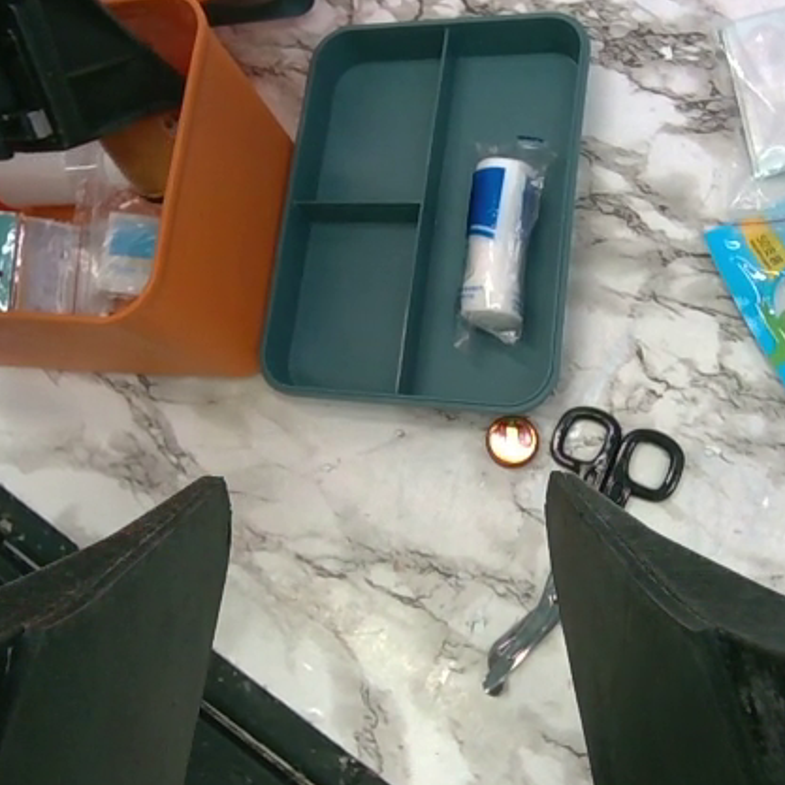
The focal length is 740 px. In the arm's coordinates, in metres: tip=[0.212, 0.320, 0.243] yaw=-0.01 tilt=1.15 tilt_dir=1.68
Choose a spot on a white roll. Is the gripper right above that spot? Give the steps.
White roll: pixel (505, 183)
Spot straight below the gripper: (528, 552)
Gap right in the image ≈ 0.003 m
Gap up in the image ≈ 0.180 m
Image right, in the arm's axes = (cos(yaw), sin(yaw)) = (cos(-0.01), sin(-0.01)) = (1.000, -0.010)
Image up, in the arm's axes = (-sin(yaw), cos(yaw)) = (0.010, 1.000)
Move = gap right · image right + gap up · image up = 0.003 · (1.000, -0.010) + 0.180 · (0.010, 1.000) = (0.005, 0.180) m
New position = tip + move = (0.212, 0.320) + (0.005, 0.180) = (0.217, 0.500) m
Distance to move = √(0.005² + 0.180²) = 0.180 m
Lined up (within 0.02 m)? 0.180 ≥ 0.02, so no
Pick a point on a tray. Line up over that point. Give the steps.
Tray: pixel (407, 100)
Spot straight below the gripper: (528, 552)
Gap right in the image ≈ -0.055 m
Gap up in the image ≈ 0.259 m
Image right, in the arm's axes = (cos(yaw), sin(yaw)) = (cos(-0.01), sin(-0.01)) = (1.000, -0.010)
Image up, in the arm's axes = (-sin(yaw), cos(yaw)) = (0.010, 1.000)
Move = gap right · image right + gap up · image up = -0.055 · (1.000, -0.010) + 0.259 · (0.010, 1.000) = (-0.052, 0.260) m
New position = tip + move = (0.212, 0.320) + (-0.052, 0.260) = (0.160, 0.580) m
Distance to move = √((-0.052)² + 0.260²) = 0.265 m
Lined up before the move (within 0.02 m)? 0.265 ≥ 0.02, so no
